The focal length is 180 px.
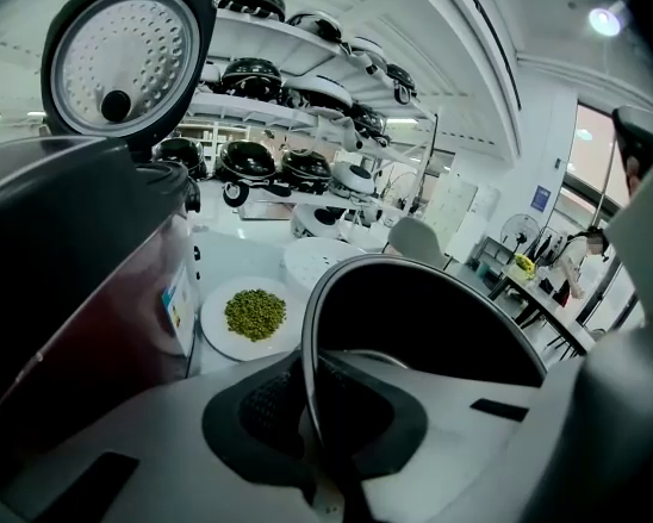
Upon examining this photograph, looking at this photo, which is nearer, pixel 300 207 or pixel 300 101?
pixel 300 101

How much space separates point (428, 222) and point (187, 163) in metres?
4.92

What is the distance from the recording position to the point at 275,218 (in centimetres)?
172.2

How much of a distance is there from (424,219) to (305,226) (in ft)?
13.61

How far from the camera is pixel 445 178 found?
384.1cm

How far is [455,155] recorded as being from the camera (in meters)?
3.76

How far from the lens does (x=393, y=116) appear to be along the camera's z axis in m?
1.46

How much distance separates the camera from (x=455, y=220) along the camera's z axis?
3.73 m

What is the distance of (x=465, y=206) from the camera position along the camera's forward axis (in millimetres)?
3532

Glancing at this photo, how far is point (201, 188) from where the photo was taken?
2.488 feet

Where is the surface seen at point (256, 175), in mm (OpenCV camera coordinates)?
(-365, -466, 871)

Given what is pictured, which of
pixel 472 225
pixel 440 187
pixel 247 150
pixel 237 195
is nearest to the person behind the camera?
pixel 237 195

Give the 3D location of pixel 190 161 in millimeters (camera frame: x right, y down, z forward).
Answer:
(-720, -554, 743)

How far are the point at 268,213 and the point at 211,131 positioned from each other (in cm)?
465.5

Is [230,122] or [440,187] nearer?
[230,122]

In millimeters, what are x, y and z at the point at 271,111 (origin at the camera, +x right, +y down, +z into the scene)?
(-238, -704, 676)

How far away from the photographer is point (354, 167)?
4.191 feet

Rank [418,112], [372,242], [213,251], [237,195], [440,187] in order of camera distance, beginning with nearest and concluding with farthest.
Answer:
[213,251], [237,195], [418,112], [372,242], [440,187]

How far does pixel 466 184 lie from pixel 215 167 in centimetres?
478.2

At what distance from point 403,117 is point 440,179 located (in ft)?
11.04

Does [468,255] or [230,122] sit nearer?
[230,122]

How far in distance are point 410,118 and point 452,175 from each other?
10.873 ft

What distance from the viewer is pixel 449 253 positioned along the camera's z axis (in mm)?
3844
